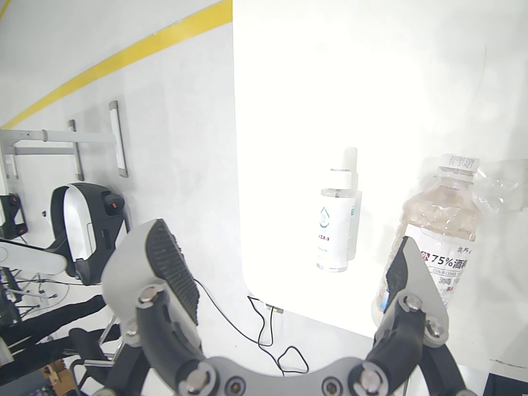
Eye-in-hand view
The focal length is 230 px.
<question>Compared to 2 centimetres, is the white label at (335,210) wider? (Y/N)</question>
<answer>Y</answer>
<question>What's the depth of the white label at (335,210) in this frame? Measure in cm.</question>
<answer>Around 24.8 centimetres.</answer>
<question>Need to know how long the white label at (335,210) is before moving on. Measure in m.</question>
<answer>Approximately 0.081 metres.</answer>
